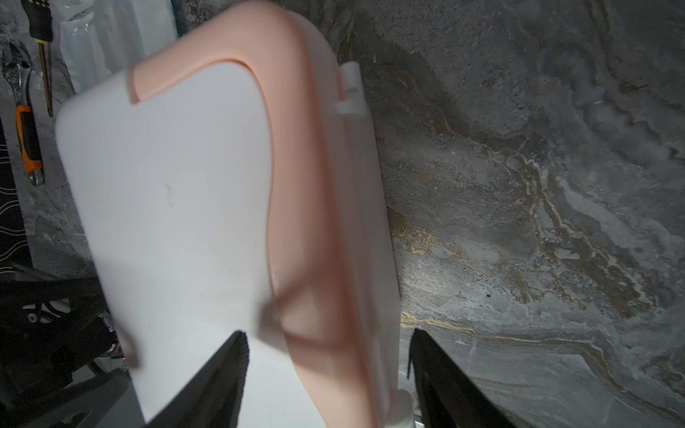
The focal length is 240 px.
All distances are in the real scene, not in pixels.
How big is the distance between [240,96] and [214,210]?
0.042 meters

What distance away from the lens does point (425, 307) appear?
0.773ft

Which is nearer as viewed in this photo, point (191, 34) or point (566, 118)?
point (191, 34)

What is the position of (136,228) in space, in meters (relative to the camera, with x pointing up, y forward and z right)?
(-0.008, 0.115, -0.094)

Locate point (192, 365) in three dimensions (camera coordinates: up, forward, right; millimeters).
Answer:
(-77, 126, -73)

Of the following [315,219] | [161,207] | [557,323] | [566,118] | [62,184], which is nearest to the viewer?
[315,219]

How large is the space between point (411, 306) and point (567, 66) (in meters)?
0.218

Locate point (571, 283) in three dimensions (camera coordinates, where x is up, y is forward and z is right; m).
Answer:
(-0.056, 0.194, 0.195)

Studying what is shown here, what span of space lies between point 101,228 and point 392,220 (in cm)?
20.7

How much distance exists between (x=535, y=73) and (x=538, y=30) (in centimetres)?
2.7

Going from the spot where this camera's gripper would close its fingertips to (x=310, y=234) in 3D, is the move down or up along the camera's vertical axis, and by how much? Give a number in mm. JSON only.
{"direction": "up", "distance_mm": 42}

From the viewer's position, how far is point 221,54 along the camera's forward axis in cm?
8.4

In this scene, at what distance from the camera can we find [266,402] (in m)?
0.114

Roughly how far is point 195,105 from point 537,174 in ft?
0.772

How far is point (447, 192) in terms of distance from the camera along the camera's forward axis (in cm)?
21.1

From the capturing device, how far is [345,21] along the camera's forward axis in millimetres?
213

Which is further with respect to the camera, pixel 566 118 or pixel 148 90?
pixel 566 118

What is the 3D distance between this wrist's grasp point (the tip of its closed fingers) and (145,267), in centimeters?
10.0

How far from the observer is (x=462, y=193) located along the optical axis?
20.7 cm

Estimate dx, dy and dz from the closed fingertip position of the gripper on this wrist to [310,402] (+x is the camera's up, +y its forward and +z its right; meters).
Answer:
(-0.026, 0.006, -0.009)

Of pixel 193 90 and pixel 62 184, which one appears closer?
pixel 193 90

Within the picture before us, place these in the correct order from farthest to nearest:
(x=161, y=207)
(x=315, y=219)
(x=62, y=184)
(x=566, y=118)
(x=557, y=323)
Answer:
(x=62, y=184) → (x=557, y=323) → (x=566, y=118) → (x=161, y=207) → (x=315, y=219)

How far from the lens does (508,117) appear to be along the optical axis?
0.188 m

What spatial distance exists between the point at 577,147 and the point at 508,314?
137 millimetres

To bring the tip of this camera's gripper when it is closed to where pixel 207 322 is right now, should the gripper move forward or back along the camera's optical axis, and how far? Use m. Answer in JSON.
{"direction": "forward", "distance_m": 0.019}

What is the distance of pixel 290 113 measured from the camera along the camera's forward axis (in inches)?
3.15

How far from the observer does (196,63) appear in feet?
0.288
